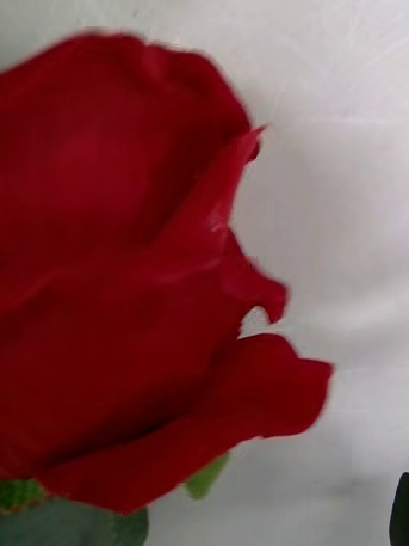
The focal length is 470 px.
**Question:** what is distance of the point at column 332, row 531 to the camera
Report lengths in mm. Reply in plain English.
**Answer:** 122 millimetres.

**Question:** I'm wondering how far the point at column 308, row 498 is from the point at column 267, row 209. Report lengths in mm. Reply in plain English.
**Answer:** Roughly 73 millimetres.

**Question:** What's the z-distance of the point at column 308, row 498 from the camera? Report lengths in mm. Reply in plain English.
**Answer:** Roughly 120 millimetres.

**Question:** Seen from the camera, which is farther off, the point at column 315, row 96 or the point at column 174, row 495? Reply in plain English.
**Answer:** Farther: the point at column 174, row 495

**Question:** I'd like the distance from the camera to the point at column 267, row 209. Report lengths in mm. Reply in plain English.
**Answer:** Estimated at 102 millimetres.

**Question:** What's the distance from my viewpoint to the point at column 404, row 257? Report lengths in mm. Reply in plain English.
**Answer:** The camera is 104 millimetres from the point at column 404, row 257.

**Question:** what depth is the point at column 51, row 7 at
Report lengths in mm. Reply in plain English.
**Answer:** Estimated at 94 millimetres.

